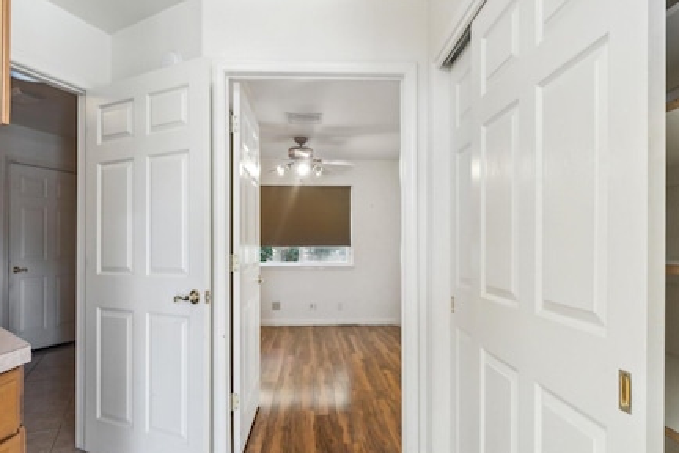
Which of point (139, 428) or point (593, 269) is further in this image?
point (139, 428)

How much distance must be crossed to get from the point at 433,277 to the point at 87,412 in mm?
2021

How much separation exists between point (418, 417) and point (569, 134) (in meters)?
1.55

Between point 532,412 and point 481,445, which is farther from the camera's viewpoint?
point 481,445

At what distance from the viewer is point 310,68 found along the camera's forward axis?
6.49 ft

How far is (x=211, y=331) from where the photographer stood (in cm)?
185

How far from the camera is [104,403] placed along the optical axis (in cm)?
198

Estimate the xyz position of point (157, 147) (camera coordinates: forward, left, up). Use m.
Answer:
(1.90, 0.90, 0.39)

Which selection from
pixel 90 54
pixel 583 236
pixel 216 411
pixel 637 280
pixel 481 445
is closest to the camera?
pixel 637 280

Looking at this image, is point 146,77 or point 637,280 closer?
point 637,280

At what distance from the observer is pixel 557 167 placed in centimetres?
92

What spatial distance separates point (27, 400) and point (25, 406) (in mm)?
110

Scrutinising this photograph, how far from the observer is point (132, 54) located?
222cm

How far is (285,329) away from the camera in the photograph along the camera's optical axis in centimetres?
526

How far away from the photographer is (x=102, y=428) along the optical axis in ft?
6.49

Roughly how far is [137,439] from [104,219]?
3.78 ft

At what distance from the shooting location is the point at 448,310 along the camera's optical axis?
1.80 meters

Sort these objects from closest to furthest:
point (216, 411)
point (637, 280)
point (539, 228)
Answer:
point (637, 280) → point (539, 228) → point (216, 411)

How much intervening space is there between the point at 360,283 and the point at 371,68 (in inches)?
157

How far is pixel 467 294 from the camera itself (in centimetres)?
157

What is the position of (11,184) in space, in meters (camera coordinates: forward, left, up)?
(4.02, 3.46, 0.42)

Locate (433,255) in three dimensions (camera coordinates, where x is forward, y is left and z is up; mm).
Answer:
(1865, -458, -150)

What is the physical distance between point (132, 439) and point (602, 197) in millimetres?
2254
